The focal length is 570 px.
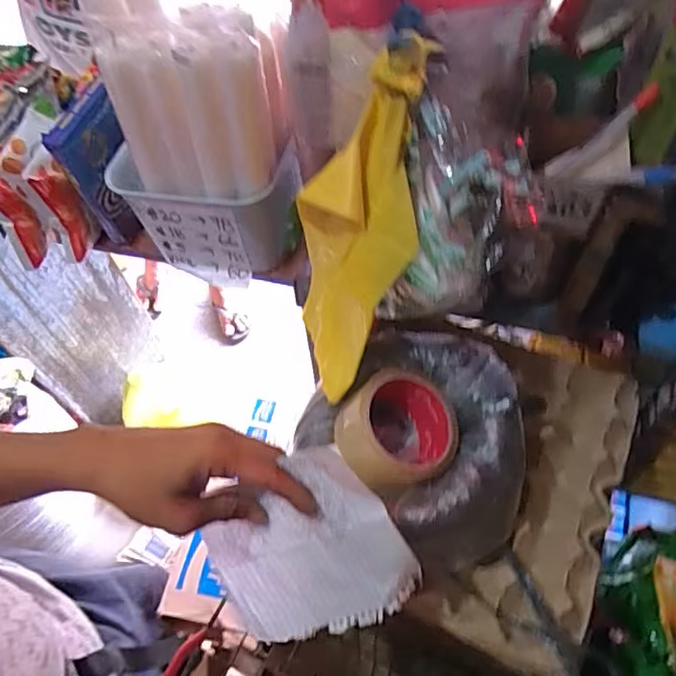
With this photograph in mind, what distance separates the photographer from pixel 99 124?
1.870ft

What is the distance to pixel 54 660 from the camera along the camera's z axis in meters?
0.400

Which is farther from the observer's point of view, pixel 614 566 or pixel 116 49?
pixel 614 566

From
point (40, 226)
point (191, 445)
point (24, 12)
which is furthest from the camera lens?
point (24, 12)

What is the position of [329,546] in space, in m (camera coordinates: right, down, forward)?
(-0.006, 0.150, 0.413)

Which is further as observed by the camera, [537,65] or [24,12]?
[24,12]

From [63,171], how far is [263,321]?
1.075 m

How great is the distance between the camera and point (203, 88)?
1.397 ft

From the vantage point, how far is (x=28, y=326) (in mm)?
1053

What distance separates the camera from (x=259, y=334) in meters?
1.672

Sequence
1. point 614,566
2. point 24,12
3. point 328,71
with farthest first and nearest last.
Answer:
point 24,12 > point 614,566 > point 328,71

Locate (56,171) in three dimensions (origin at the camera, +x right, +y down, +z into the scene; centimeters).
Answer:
(-29.0, -17.2, 59.2)

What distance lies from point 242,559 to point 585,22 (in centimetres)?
46.8

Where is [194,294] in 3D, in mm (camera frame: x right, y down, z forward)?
(-431, -133, 1729)

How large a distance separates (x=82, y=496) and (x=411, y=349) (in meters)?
0.963

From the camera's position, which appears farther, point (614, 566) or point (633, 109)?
point (614, 566)

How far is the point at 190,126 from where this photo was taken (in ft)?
1.498

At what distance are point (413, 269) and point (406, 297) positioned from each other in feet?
0.141

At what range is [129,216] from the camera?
627 millimetres

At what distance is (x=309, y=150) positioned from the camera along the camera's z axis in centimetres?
53.0

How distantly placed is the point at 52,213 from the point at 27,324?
0.528m

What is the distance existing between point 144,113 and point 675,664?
0.869m

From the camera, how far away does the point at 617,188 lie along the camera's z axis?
404 mm
